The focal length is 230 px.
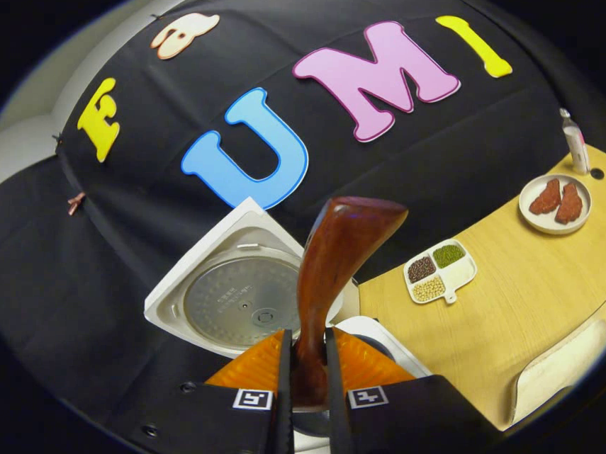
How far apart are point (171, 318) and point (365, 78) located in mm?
659

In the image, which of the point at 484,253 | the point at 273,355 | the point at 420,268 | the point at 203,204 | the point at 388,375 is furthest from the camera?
the point at 203,204

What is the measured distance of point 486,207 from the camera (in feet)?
1.713

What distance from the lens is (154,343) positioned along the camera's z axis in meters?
0.711

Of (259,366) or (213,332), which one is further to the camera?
(213,332)

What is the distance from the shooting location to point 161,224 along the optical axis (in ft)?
2.001

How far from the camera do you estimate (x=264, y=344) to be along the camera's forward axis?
11.3cm

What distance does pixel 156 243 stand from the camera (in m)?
0.622

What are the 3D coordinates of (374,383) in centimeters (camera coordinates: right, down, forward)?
(3.0, 7.4, 7.0)

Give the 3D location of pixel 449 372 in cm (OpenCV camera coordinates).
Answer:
(24.6, 27.9, 24.4)

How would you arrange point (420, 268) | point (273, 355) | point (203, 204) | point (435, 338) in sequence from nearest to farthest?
point (273, 355) → point (435, 338) → point (420, 268) → point (203, 204)

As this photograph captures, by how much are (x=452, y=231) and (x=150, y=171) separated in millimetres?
943

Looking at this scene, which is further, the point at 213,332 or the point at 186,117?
the point at 186,117

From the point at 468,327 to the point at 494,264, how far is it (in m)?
0.165

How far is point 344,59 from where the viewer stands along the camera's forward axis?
0.398 metres

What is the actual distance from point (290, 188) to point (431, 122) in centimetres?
42.4

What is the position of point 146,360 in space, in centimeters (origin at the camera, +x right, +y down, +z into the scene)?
(-73.8, 70.6, 68.4)

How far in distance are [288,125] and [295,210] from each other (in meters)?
0.259

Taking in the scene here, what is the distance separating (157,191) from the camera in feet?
1.900

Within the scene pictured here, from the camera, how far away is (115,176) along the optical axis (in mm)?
538

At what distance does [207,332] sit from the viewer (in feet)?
0.899

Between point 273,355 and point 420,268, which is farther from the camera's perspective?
point 420,268

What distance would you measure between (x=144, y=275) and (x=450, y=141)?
1.061 m
